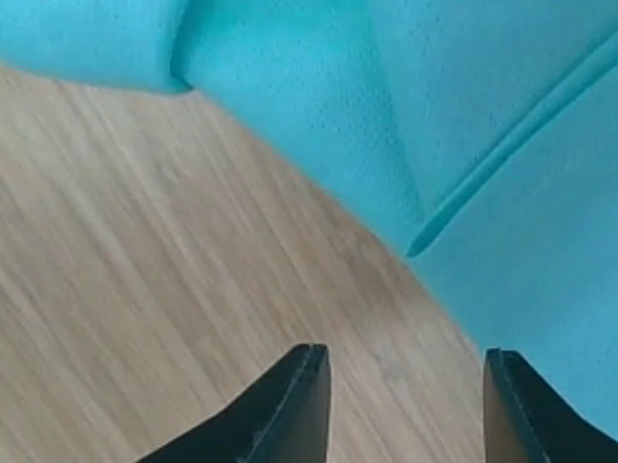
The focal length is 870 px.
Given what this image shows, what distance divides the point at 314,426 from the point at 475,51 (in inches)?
3.14

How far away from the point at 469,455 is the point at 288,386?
11.7 cm

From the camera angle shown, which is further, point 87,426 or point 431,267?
point 87,426

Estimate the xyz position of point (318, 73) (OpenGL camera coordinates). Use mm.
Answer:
(2, 32, -179)

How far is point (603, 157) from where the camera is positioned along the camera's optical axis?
0.175 meters

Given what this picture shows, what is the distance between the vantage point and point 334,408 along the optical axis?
0.225m

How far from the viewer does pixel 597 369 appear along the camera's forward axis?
0.196m

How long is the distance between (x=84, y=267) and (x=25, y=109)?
0.040m

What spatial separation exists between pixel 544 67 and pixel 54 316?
13.6 centimetres

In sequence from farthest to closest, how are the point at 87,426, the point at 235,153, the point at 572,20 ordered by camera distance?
the point at 87,426 → the point at 235,153 → the point at 572,20

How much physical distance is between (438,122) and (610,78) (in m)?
0.036

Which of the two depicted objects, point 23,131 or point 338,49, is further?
point 23,131

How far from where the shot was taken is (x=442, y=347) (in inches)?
8.49

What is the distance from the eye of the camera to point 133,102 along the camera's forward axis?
0.209 m

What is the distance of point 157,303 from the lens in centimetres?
22.2

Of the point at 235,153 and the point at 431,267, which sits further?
the point at 235,153

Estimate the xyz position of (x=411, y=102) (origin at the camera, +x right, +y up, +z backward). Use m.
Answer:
(0.021, 0.026, -0.172)

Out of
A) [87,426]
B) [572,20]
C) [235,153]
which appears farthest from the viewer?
[87,426]

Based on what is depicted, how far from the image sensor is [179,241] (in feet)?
0.712

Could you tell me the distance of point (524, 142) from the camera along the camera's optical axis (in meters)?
0.174

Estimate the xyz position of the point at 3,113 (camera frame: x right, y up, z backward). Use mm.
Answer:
(-71, 27, -214)

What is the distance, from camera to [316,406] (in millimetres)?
134

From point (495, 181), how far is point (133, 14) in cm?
7.8
